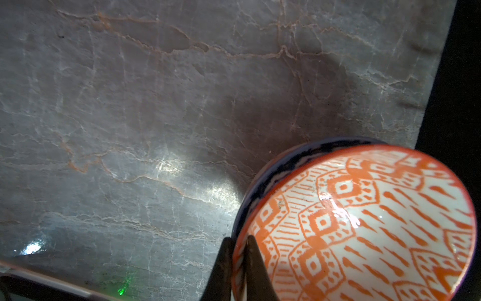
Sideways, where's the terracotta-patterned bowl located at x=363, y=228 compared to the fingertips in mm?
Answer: right by 88
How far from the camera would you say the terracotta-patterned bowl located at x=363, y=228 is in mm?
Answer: 118
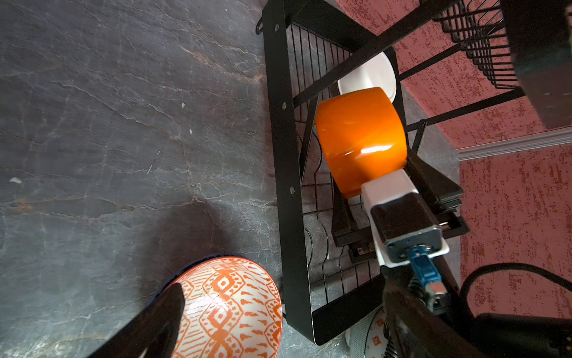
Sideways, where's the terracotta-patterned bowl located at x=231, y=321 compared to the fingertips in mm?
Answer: left by 52
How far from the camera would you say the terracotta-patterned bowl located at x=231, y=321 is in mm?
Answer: 206
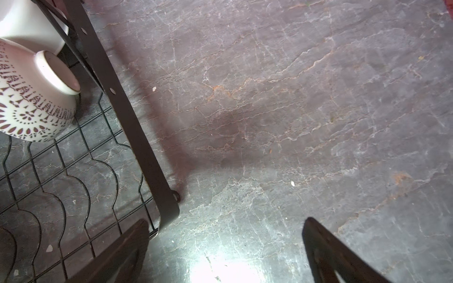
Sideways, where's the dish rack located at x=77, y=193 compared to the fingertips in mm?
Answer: left by 198
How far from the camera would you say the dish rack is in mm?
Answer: 218
